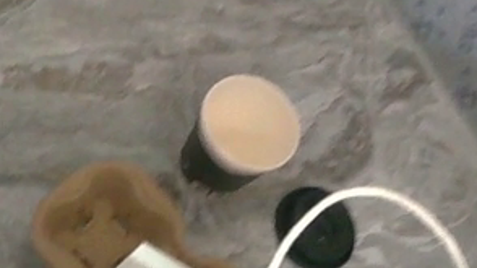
[request] A guess about which side of the black lid at (325, 247) the dark-walled paper cup at (245, 135) is on turned out incorrect. Which side was guessed, left or right?
1. left
2. right
[reply] 2. right
[request] Would the black lid at (325, 247) have to move leftward in the image to sit directly above or below the dark-walled paper cup at (245, 135)?
1. no
2. yes
[reply] 2. yes
[request] Reading the picture as a north-up map, is the dark-walled paper cup at (245, 135) further north than the black lid at (325, 247)?
1. no
2. yes
[reply] 2. yes
